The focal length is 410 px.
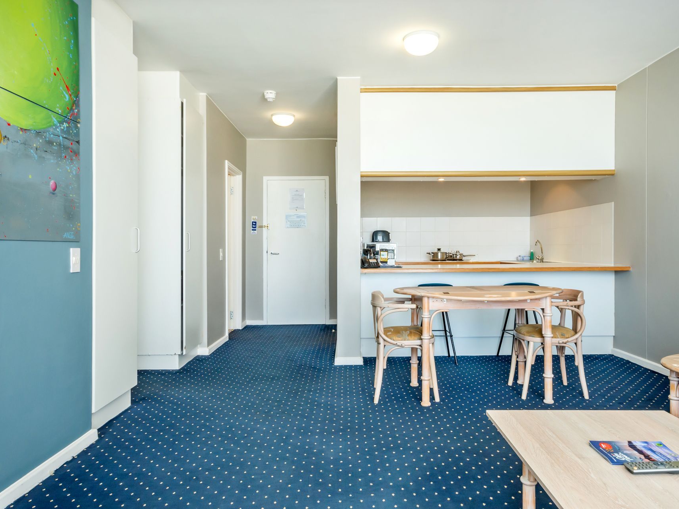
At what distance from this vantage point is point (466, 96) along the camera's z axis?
4.33 meters

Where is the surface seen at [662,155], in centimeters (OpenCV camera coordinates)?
(287, -88, 361)

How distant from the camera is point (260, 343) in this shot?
16.6 ft

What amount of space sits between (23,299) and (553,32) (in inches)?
154

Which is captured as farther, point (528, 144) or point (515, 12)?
point (528, 144)

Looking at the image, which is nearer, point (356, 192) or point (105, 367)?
point (105, 367)

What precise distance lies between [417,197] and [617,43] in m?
2.97

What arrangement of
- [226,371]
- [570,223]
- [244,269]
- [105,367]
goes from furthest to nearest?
[244,269] → [570,223] → [226,371] → [105,367]

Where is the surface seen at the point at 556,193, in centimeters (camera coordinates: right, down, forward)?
(278, -78, 524)

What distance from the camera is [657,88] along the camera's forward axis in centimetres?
367

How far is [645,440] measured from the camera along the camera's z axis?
4.78ft

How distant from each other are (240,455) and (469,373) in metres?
2.25

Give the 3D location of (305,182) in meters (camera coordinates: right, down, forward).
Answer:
(-0.51, -1.09, 6.28)

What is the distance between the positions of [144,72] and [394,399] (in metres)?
3.65

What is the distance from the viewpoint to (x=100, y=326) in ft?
8.49

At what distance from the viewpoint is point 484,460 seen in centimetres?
219

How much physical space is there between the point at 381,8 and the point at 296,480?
3.01m

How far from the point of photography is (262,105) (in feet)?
16.0

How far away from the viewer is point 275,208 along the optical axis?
628cm

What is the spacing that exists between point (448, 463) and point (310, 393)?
140 centimetres

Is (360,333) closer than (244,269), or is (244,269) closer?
(360,333)

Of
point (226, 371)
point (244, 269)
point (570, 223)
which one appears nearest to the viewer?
point (226, 371)

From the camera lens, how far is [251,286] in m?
6.29
